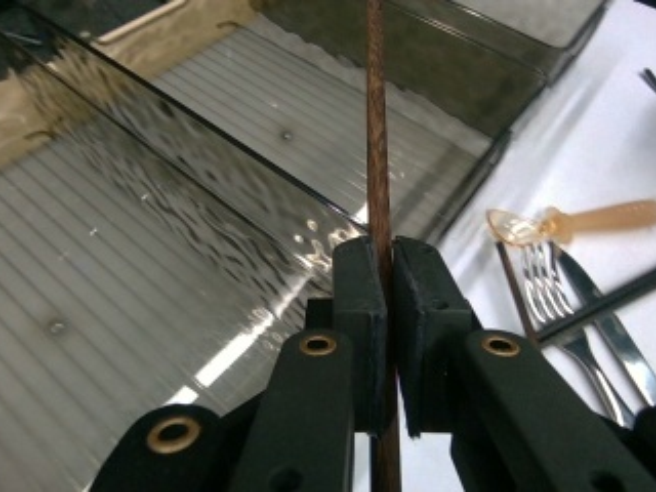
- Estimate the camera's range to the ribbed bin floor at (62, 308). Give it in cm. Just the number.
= 22.9
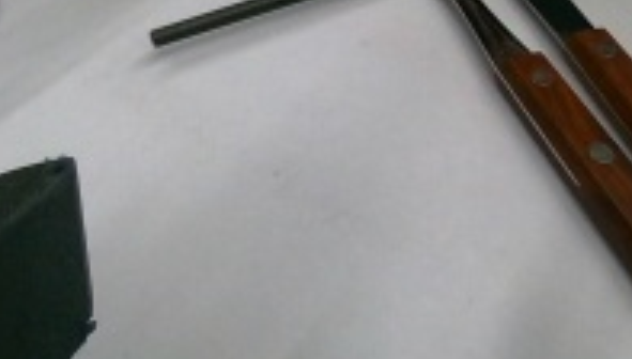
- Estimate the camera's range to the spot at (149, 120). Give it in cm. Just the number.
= 17.2
